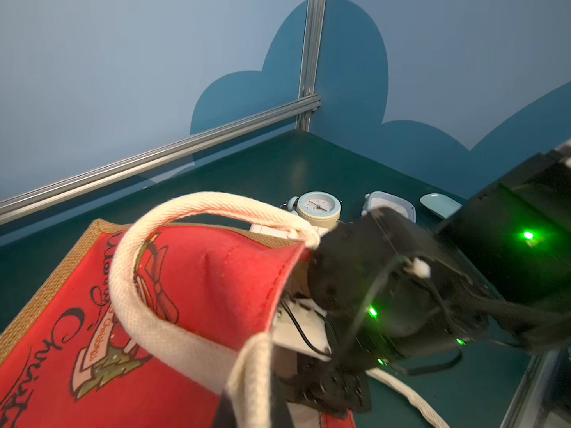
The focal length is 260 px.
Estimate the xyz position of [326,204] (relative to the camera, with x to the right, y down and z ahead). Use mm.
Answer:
(72, -15, 498)

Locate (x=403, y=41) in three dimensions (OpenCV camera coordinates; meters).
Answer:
(0.271, -0.381, 0.678)

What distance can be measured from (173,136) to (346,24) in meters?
0.538

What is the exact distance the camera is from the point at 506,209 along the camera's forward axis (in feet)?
0.498

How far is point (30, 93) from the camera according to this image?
397 mm

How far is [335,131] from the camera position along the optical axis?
2.929ft

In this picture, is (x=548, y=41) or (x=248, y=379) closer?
(x=248, y=379)

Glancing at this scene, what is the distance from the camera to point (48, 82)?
409 mm

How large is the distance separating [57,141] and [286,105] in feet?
1.931

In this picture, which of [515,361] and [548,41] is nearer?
[515,361]

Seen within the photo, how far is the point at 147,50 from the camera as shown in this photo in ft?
1.666

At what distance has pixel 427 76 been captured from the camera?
674mm

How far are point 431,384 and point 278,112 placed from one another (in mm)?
680

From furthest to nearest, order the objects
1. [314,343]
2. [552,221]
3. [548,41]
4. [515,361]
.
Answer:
[548,41], [515,361], [314,343], [552,221]

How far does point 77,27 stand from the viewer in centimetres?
41.2

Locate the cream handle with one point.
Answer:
[137, 299]

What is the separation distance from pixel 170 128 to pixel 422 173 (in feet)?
2.196

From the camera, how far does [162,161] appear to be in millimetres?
573
